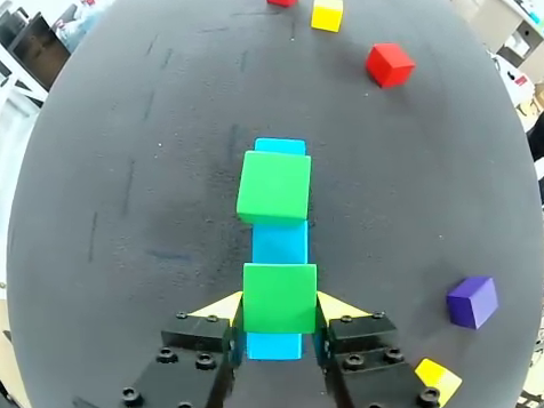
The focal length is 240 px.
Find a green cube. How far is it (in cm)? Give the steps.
Position in the image: (280, 298)
Edges: (241, 298), (317, 299)
Span in the image = √((317 − 241)² + (299 − 298)²) = 76 px
Physical span ≈ 3.3 cm
Distance = focal length × physical span / span in the image = 240 × 3.3 / 76 = 10.4 cm
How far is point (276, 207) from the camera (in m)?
0.103
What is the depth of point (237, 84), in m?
0.190
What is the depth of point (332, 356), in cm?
6.8
